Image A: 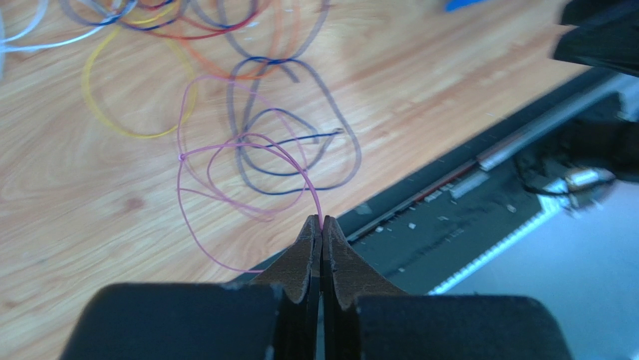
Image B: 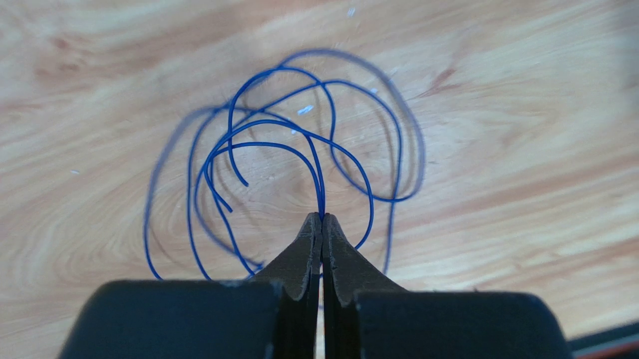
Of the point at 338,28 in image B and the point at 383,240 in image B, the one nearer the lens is the point at 338,28 in image B.
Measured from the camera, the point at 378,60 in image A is 0.345 meters away.
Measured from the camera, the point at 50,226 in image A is 0.279 meters away.
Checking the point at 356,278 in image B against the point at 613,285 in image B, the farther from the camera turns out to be the point at 613,285 in image B.
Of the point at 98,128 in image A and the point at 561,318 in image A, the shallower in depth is the point at 98,128 in image A.
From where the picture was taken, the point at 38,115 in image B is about 0.170 meters away.
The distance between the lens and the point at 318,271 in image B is 0.085 meters.
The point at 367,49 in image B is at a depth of 0.169 meters.
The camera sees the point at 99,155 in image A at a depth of 0.281 meters.
